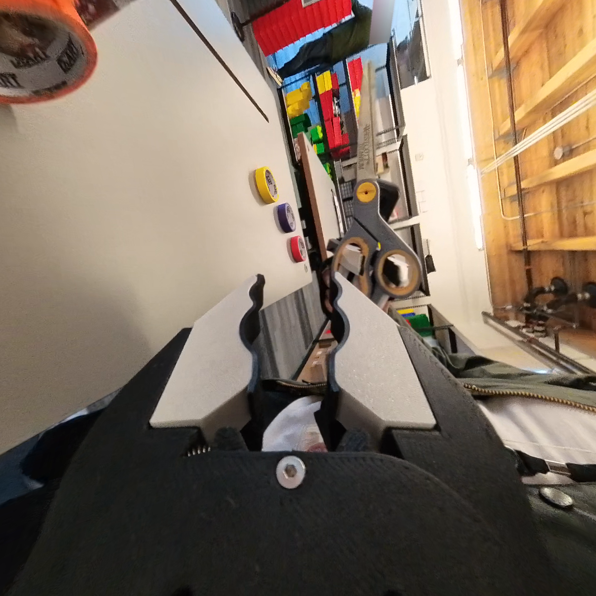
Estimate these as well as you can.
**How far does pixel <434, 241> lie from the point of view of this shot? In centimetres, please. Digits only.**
453

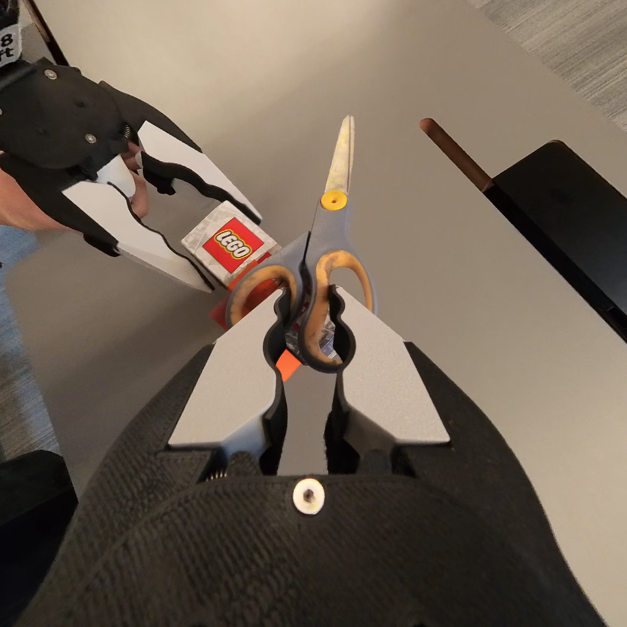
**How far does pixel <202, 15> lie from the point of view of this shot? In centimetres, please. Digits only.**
48

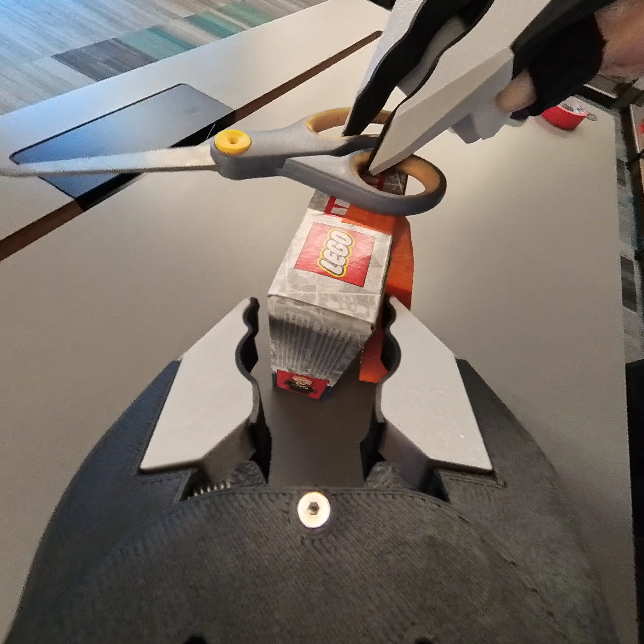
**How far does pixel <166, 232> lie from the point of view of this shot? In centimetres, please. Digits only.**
28

